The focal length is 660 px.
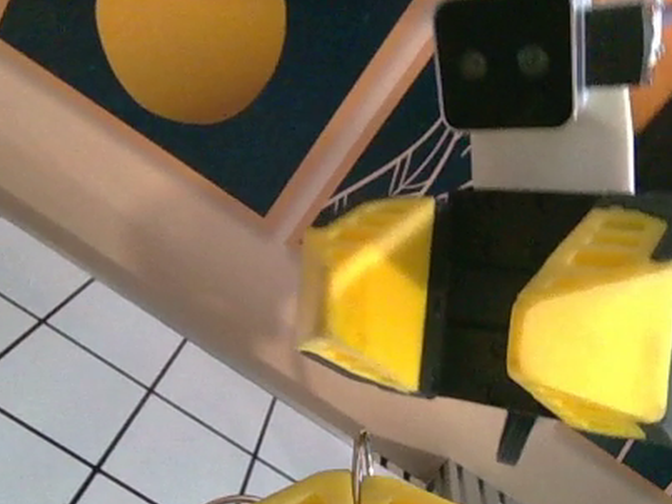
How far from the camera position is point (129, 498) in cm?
42.9

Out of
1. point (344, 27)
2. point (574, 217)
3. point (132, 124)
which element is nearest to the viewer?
point (574, 217)

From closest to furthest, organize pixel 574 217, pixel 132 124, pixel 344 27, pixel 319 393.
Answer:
pixel 574 217 < pixel 344 27 < pixel 132 124 < pixel 319 393

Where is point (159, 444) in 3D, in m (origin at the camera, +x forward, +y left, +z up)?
(0.485, 0.131, -0.142)

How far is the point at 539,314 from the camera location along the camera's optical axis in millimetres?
122

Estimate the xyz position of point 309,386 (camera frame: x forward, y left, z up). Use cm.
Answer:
(71.5, 2.9, -14.6)

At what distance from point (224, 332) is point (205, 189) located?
0.156m

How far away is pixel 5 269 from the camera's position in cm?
53.9

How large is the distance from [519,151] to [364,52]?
1.406 feet

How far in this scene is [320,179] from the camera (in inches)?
25.40

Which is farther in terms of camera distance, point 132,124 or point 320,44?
point 132,124

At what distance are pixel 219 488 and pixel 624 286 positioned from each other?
0.420 meters

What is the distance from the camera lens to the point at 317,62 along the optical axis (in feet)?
2.002

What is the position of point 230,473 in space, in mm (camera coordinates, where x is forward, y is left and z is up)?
(505, 81, -170)

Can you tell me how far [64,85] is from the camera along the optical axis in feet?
2.097

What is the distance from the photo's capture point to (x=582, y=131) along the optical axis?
19.4 cm

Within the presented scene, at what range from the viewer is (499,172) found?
207 millimetres

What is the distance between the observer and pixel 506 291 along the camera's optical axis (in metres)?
0.203

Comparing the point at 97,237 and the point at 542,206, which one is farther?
the point at 97,237

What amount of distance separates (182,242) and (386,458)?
12.52 inches

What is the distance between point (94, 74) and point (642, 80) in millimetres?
562

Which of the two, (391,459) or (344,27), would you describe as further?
(391,459)

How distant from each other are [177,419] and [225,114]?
0.288 meters
